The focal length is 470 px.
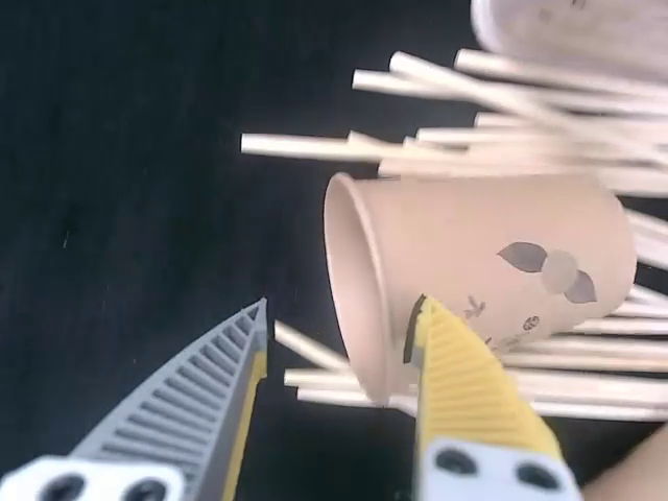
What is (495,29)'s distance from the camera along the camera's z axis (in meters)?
0.181

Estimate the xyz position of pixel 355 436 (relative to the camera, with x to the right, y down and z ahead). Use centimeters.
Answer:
(1.5, 8.4, 20.7)

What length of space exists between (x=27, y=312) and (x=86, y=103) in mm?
82

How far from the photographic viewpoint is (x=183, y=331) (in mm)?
190

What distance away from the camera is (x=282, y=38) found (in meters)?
0.177

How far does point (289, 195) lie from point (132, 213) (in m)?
0.060

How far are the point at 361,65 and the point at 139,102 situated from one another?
0.084 meters

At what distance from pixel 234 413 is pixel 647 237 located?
0.202 metres

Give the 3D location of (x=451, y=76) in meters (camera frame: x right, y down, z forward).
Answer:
(0.050, -0.065, 0.184)

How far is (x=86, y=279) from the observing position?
182 millimetres

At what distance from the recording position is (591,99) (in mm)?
192

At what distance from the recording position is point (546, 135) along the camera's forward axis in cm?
19.3

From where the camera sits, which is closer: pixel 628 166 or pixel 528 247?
pixel 528 247

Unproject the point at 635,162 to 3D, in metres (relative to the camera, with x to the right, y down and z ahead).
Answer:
(0.133, -0.035, 0.203)

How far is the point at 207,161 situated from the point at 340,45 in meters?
0.067

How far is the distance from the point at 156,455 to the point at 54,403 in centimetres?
13.7

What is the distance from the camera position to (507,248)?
0.156 m

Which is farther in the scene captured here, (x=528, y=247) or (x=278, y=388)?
(x=278, y=388)

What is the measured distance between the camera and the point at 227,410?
0.301 ft

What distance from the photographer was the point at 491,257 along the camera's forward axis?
0.506 feet
